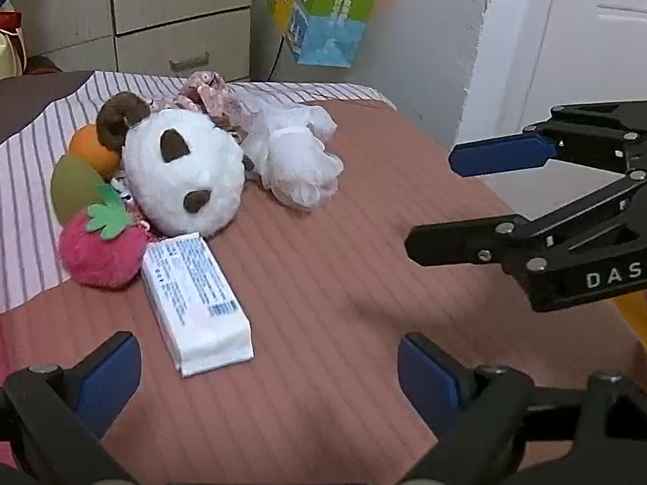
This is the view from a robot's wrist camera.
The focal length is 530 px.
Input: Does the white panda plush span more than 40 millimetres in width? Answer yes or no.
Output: yes
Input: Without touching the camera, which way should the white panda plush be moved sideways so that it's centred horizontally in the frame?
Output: right
